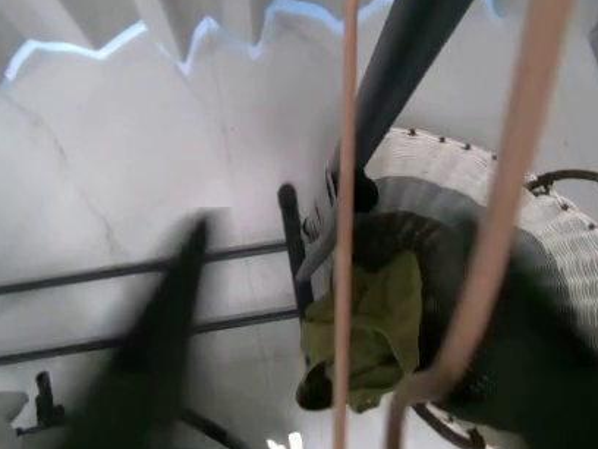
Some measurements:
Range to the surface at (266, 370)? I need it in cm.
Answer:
99.5 cm
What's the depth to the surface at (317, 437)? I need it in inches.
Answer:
38.6 in
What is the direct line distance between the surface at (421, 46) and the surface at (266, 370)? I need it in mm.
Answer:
923 mm
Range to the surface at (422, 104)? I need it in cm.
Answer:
111.7 cm
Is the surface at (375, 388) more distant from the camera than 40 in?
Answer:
No
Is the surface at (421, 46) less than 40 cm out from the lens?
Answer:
Yes
